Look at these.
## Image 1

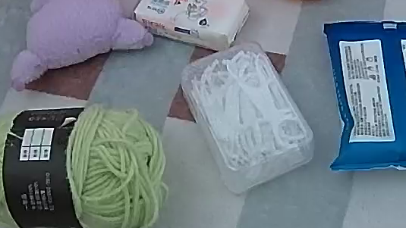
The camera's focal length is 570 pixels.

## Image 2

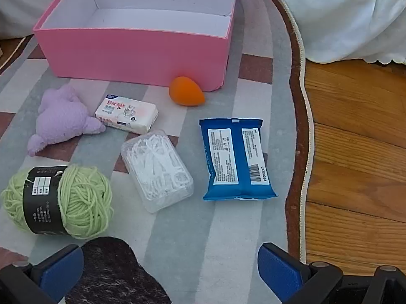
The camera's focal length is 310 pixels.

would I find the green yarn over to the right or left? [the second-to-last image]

left

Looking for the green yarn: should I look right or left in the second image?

left

